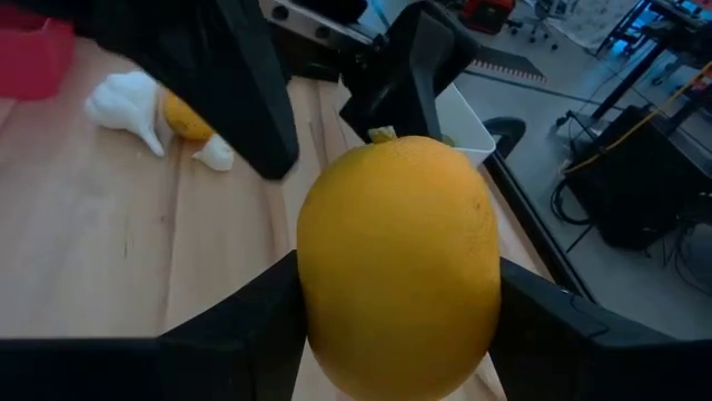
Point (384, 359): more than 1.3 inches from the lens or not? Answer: Yes
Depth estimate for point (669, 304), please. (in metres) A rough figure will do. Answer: Somewhere near 1.78 metres.
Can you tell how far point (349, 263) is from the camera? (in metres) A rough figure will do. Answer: Around 0.08 metres.
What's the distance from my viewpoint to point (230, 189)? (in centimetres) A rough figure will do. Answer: Looks like 34 centimetres.
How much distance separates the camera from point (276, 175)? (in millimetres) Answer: Approximately 88 millimetres.
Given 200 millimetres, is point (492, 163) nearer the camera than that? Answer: No
